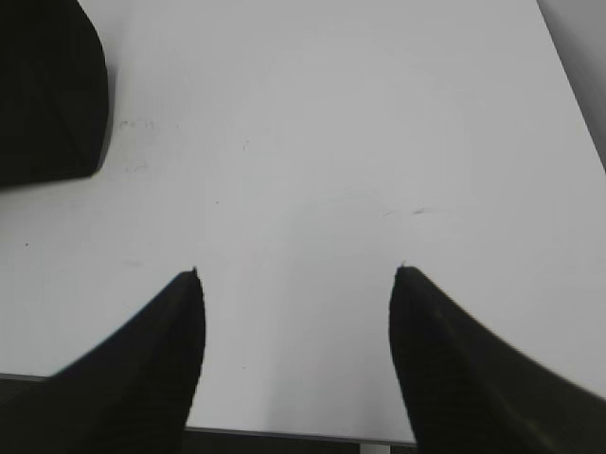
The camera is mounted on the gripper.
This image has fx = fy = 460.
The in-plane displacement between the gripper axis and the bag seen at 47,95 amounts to 7.2 inches left and 0.3 inches up.
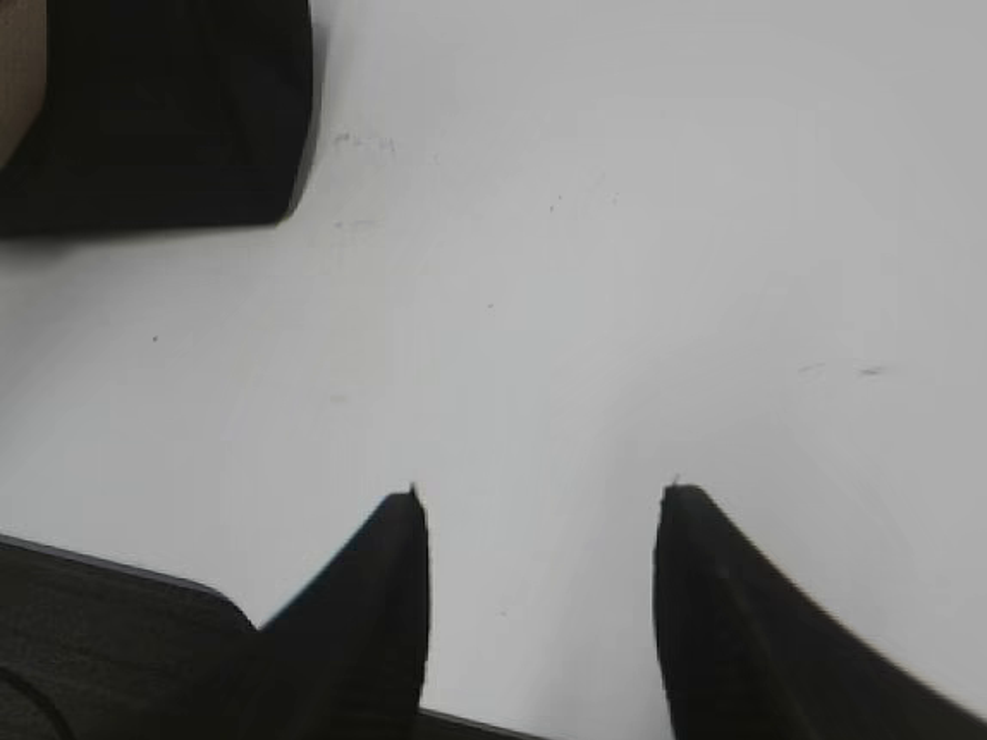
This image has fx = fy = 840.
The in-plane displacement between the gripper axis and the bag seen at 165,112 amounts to 6.1 inches left and 1.1 inches up.
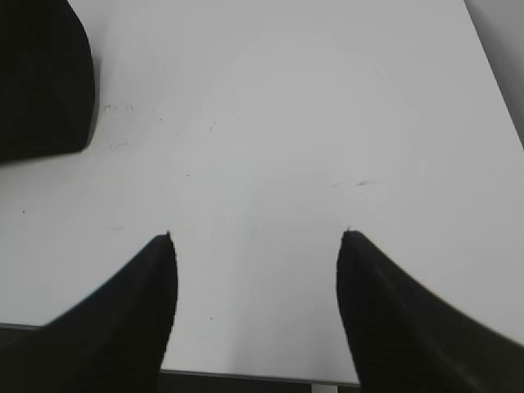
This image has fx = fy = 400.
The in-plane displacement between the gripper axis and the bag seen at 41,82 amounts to 7.2 inches left and 0.3 inches up.
